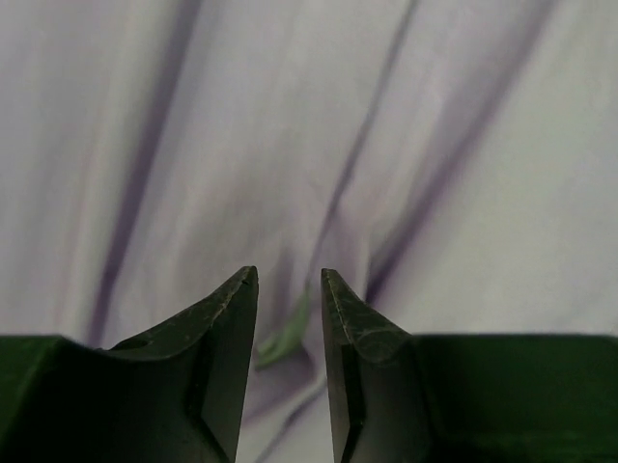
Which is the far one, the trousers @ (434,145) or pixel (149,419)?
Answer:
trousers @ (434,145)
How far away from the viewer does pixel (191,305) sit, in cm? A rough figure will do.
Answer:
10
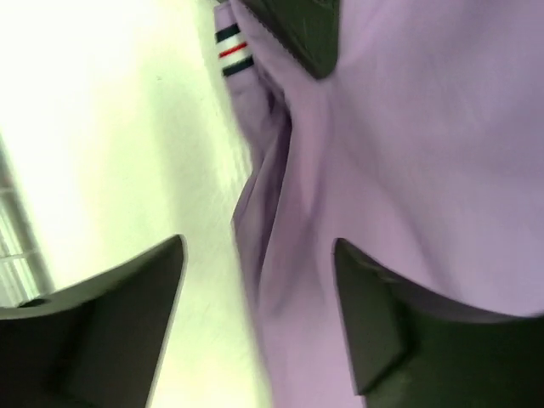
Which is the far one, pixel (523,291) or pixel (352,391)?
Answer:
pixel (352,391)
How far away from the viewer does the trousers @ (408,153) sit, in cm? A rough figure will do.
Answer:
18
